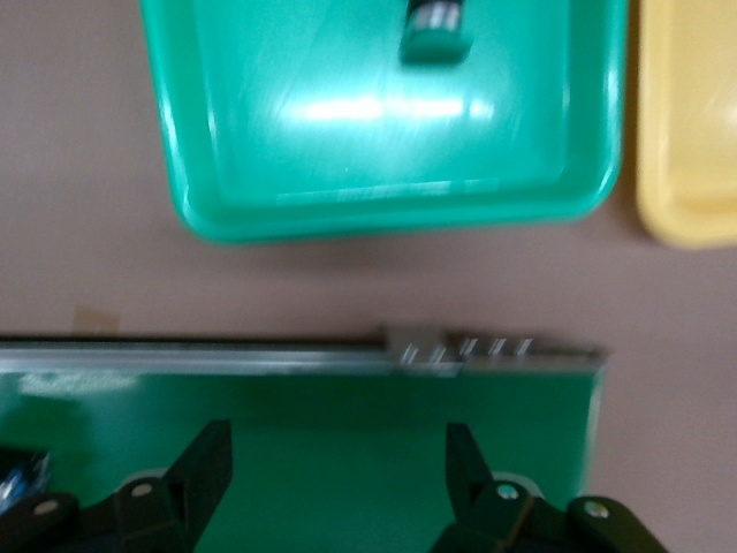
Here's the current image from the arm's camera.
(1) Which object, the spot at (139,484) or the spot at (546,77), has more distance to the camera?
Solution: The spot at (546,77) is the more distant one.
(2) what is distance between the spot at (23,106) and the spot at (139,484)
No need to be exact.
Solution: Approximately 26 cm.
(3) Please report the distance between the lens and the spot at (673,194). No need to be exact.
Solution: Looks like 27 cm.
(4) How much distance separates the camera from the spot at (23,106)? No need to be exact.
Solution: Its depth is about 26 cm.
